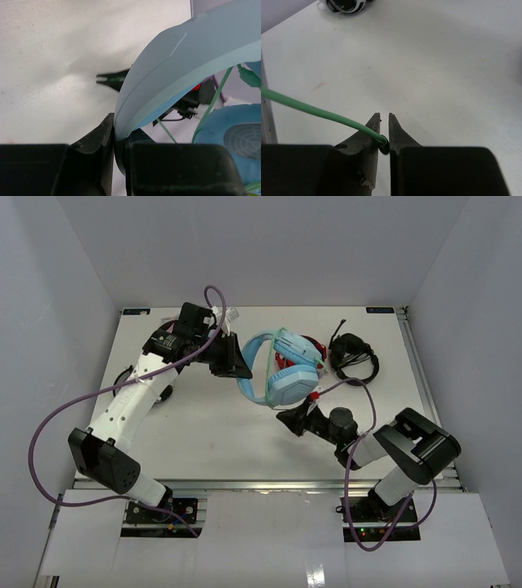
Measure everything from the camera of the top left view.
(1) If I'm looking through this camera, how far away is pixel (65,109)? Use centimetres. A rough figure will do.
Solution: 38cm or so.
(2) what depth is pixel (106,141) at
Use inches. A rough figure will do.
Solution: About 3in.
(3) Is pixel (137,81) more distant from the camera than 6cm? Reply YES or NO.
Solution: YES.
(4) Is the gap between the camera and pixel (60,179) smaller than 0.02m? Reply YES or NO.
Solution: NO.
